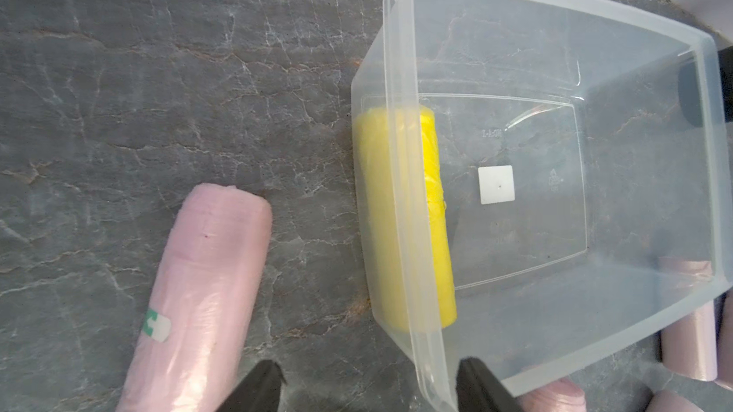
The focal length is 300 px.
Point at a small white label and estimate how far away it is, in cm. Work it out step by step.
Pixel: (493, 175)
Endpoints: (494, 166), (498, 202)
Apparent size = √((498 - 494)² + (202 - 166)²) = 36 px
Physical size ≈ 3.1 cm
Distance from the camera = focal length × physical size / apparent size = 300 × 3.1 / 36 = 25.8 cm
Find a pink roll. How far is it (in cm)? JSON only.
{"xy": [183, 369], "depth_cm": 13.1}
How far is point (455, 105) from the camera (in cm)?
25.2
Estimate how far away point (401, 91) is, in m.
0.125
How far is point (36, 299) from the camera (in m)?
0.148
